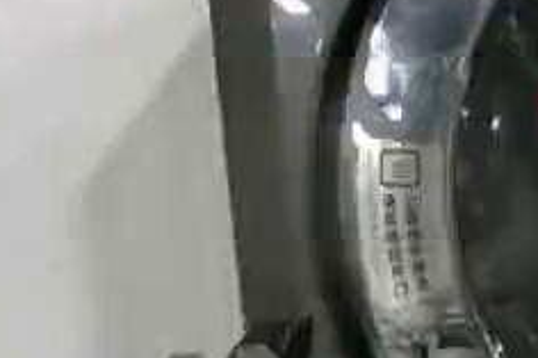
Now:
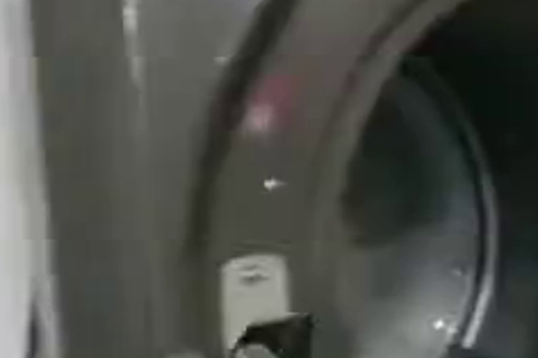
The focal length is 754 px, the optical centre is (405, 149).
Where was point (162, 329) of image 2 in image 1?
[299, 209]
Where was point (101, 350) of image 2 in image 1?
[260, 223]
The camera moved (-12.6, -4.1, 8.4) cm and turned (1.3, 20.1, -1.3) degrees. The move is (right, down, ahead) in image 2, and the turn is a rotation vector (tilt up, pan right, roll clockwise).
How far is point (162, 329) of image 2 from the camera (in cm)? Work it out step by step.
Same point in image 1: (299, 209)
Lens distortion: small
Without the rotation = (299, 209) rotated by (-1.3, -20.1, 1.3) degrees = (0, 229)
Disparity in x = 0 - 162 = -162 px
Pixels from centre = 0 - 405 = -405 px
Depth = (focal length * move right - pixels from centre * move ahead) / disparity = (754 * (-12.6) - (-405) * 8.4) / (-162) = (-9500.4 - (-3402)) / (-162) = -6098.4 / (-162) = 37.6 cm
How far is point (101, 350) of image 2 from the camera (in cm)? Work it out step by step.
Same point in image 1: (260, 223)
Lens distortion: small
Without the rotation = (260, 223) rotated by (-1.3, -20.1, 1.3) degrees = (-51, 245)
Disparity in x = -51 - 101 = -152 px
Pixels from centre = -51 - 405 = -456 px
Depth = (focal length * move right - pixels from centre * move ahead) / disparity = (754 * (-12.6) - (-456) * 8.4) / (-152) = (-9500.4 - (-3830.4)) / (-152) = -5670 / (-152) = 37.3 cm
